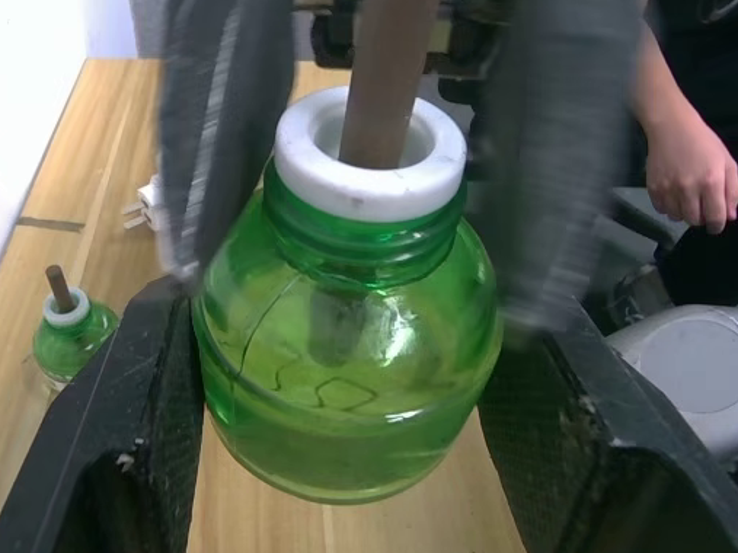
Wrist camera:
The bottle at (347, 320) has a width of 3.6 cm.
Physically, the bottle at (347, 320) is about 5.3 cm in length.
